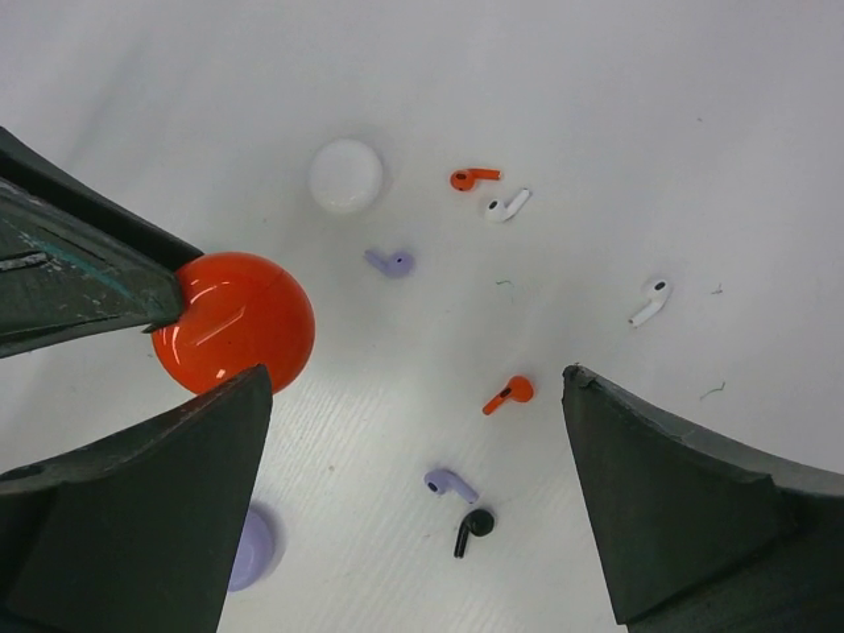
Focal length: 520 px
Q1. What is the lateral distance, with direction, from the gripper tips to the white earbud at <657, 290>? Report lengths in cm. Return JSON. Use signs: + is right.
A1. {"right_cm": 14.0}

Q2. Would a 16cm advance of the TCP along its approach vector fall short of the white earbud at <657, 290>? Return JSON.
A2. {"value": false}

